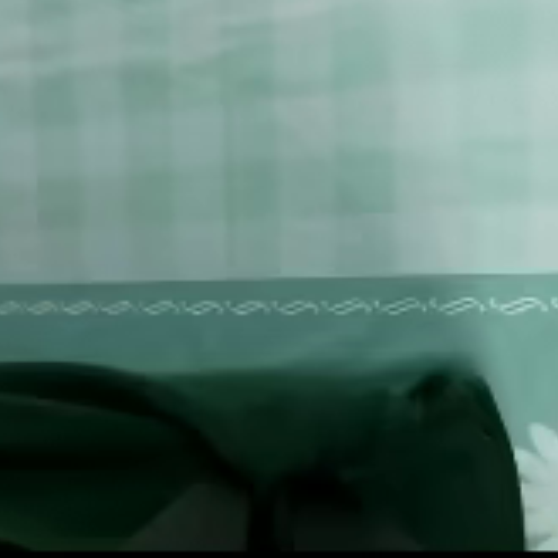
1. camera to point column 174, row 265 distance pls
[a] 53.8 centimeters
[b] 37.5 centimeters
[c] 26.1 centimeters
[a]
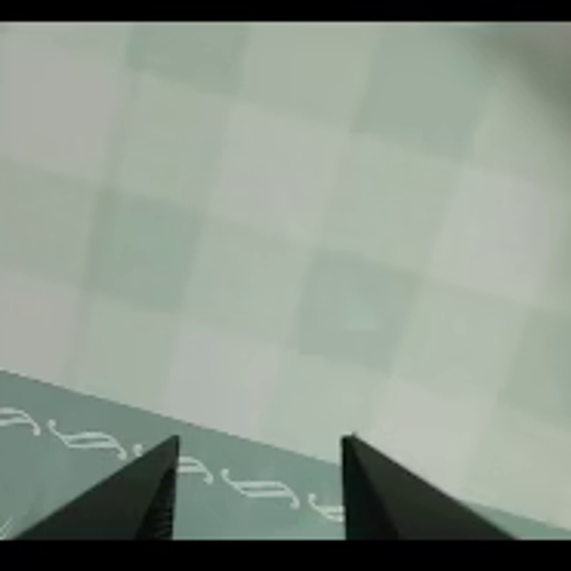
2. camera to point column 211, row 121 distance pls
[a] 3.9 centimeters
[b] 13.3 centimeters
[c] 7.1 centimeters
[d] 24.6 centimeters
[d]
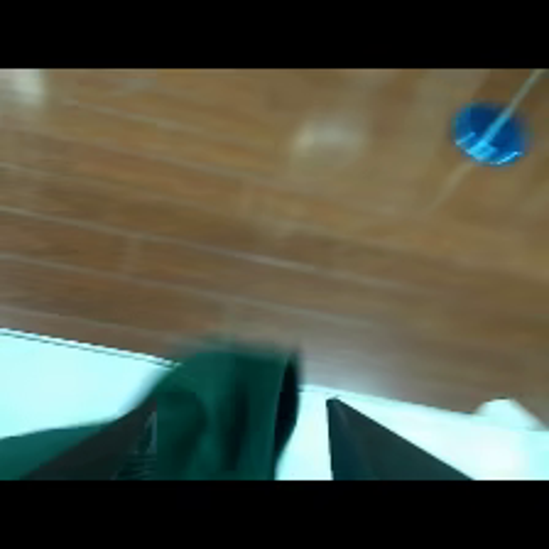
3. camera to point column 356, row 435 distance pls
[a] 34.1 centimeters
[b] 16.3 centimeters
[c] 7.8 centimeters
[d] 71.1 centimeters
[b]
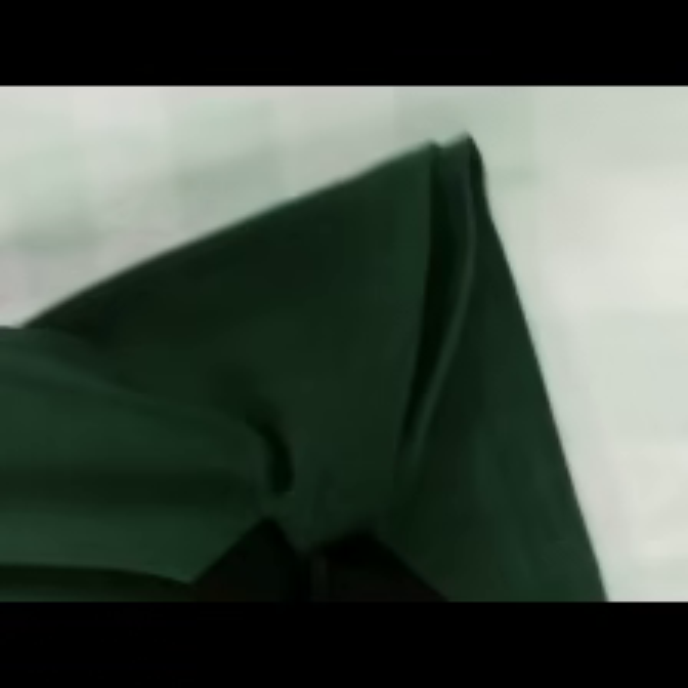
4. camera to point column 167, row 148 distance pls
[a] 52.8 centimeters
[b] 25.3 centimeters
[b]
